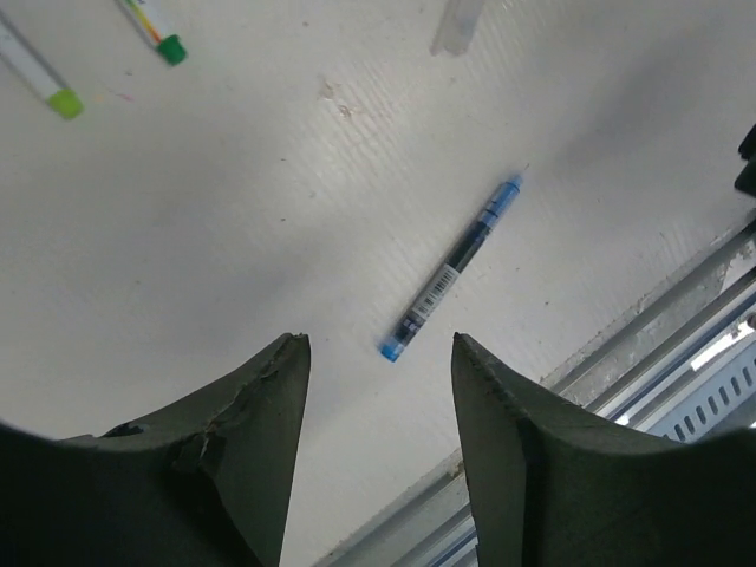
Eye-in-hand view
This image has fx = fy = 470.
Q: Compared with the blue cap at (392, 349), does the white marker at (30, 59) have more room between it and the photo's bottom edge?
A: yes
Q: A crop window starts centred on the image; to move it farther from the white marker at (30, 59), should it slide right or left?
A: right
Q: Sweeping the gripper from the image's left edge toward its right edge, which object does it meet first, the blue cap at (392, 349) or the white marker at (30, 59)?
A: the white marker
